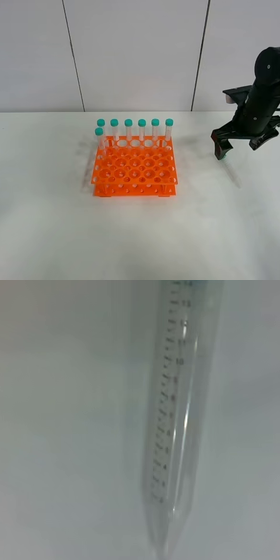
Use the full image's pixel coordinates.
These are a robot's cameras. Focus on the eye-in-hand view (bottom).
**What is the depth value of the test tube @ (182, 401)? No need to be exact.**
Maybe 9 inches.

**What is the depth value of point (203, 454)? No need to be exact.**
Maybe 9 inches.

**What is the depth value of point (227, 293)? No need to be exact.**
Maybe 8 inches.

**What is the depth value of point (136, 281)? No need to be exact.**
Maybe 8 inches.

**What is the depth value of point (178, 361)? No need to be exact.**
Maybe 8 inches.

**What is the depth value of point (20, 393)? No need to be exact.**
Maybe 8 inches.

